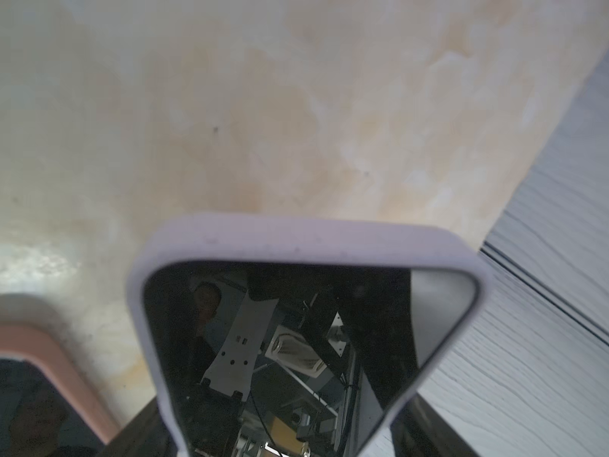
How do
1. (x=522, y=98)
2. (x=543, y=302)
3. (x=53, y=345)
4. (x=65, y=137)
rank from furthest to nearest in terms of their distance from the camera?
(x=543, y=302), (x=522, y=98), (x=53, y=345), (x=65, y=137)

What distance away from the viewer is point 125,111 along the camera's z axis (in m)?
0.07

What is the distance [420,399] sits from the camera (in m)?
0.08

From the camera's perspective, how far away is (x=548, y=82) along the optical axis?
17.0 cm

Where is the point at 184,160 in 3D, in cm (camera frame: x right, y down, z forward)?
(-3.9, -2.0, 8.1)

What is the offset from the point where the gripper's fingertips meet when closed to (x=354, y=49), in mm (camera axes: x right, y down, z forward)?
(23, -113, 1)

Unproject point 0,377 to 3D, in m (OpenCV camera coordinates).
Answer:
(-0.104, 0.048, 0.078)

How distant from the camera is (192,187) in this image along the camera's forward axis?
3.39 inches

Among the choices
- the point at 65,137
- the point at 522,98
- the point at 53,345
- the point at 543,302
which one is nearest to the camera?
the point at 65,137

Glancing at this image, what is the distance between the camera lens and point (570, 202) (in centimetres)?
23.0

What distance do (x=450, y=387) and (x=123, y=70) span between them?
38.6 cm

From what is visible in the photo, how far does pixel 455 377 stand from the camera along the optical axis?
30.0 centimetres

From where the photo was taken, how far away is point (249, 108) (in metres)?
0.08

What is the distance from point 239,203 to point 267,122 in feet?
0.10

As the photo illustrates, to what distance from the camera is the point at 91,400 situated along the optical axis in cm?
10.3

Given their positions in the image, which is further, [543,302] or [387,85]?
[543,302]

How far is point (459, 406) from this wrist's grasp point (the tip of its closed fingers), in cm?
30.7

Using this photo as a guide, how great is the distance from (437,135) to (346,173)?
58 millimetres

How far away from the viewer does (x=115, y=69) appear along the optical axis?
0.06 meters

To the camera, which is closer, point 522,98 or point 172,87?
point 172,87

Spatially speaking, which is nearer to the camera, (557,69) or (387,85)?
(387,85)

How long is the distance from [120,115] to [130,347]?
0.09 meters

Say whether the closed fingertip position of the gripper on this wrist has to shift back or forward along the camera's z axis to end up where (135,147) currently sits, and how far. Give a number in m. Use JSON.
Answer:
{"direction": "back", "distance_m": 0.021}

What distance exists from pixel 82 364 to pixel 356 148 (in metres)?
0.14

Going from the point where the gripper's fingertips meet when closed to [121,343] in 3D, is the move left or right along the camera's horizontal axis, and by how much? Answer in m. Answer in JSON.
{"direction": "left", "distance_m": 0.070}

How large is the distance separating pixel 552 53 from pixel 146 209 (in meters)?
0.22

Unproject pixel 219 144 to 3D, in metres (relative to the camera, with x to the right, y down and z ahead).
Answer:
(-0.029, -0.026, 0.084)
